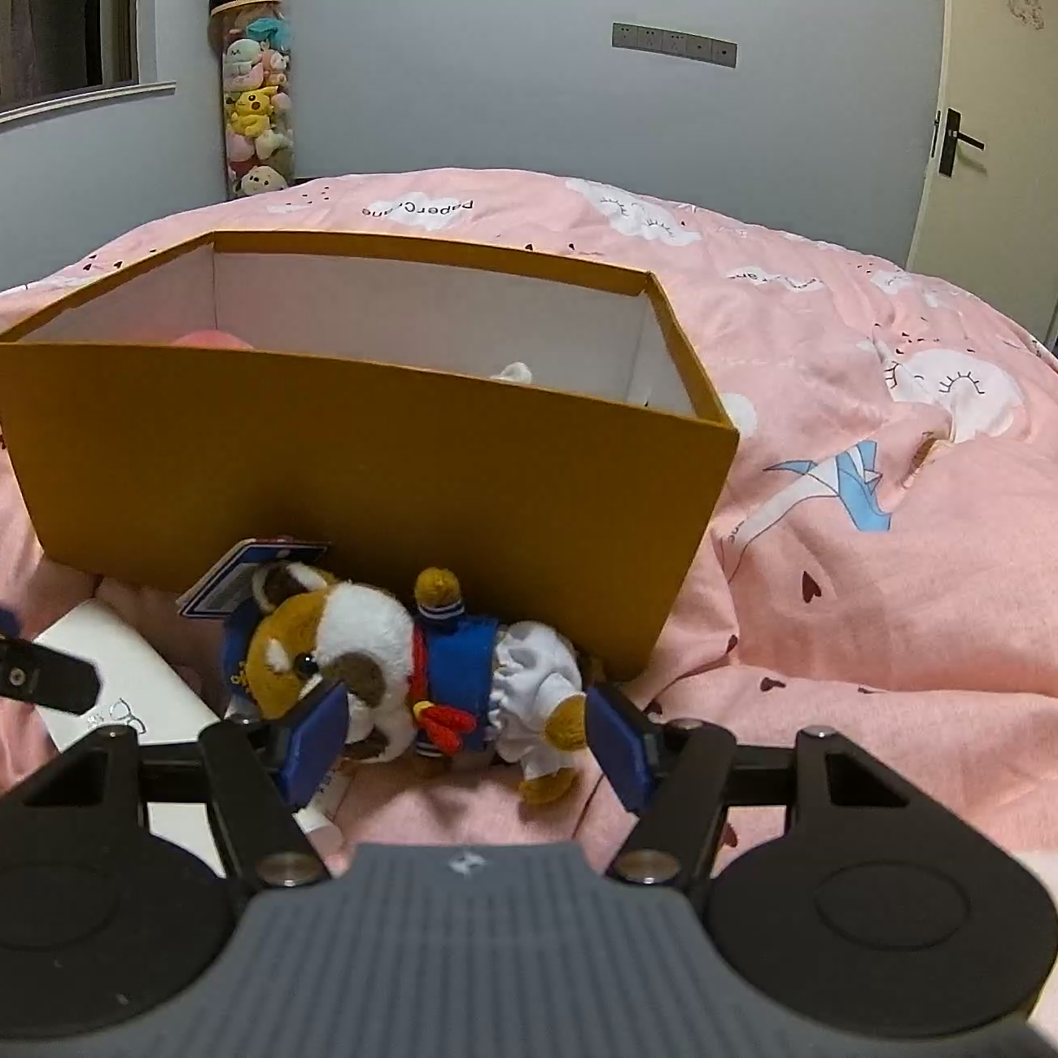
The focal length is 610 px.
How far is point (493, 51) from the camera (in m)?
1.642
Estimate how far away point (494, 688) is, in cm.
19.4
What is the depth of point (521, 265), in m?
0.351
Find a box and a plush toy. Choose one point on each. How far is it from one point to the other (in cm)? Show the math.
Box: at (369, 431), depth ≈ 19.5 cm
Plush toy: at (441, 681), depth ≈ 19.5 cm
Difference across the image ≈ 8.5 cm
Depth difference = 19.5 - 19.5 = 0.0 cm
Straight-line distance = √(difference across the image² + depth difference²) = √(8.5² + 0.0²) = 8.5 cm
